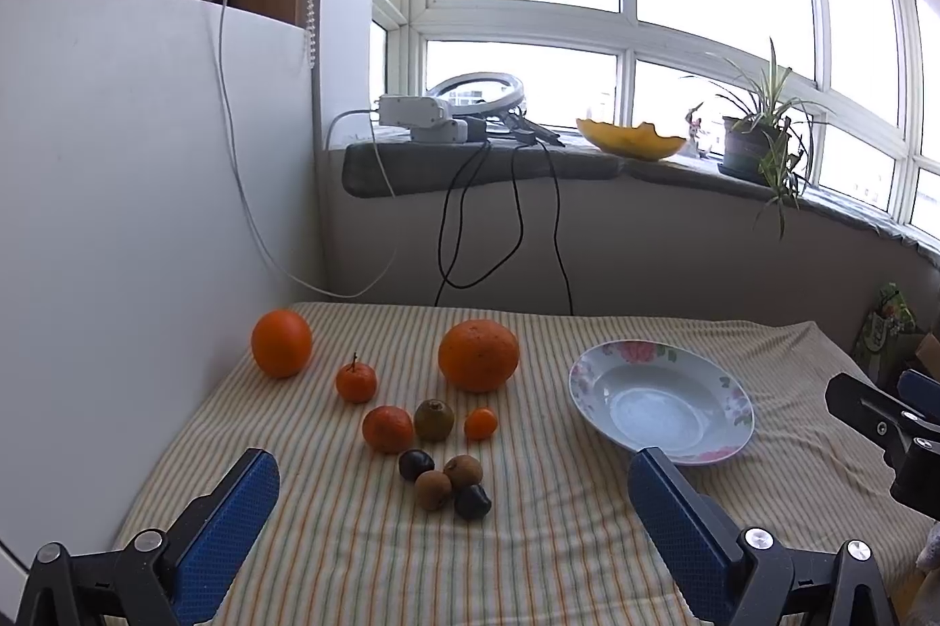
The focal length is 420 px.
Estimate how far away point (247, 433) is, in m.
0.318
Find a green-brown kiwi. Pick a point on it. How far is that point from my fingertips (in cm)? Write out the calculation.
Where the fingertips would meet: at (453, 438), depth ≈ 13.1 cm
Green-brown kiwi: at (434, 420), depth ≈ 32.4 cm
Ahead = object depth - fingertip depth = 32.4 - 13.1 = 19.3 cm
Right of the fingertips ≈ -1.5 cm
Down from the fingertips ≈ 3.7 cm
Straight-line distance = √(ahead² + right² + down²) = √(19.3² + (-1.5)² + 3.7²) = 19.7 cm
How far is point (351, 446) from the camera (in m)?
0.318
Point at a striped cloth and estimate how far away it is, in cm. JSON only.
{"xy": [393, 591], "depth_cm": 20.9}
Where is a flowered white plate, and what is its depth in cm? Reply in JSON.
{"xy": [661, 401], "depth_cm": 35.9}
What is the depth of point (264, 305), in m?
0.482
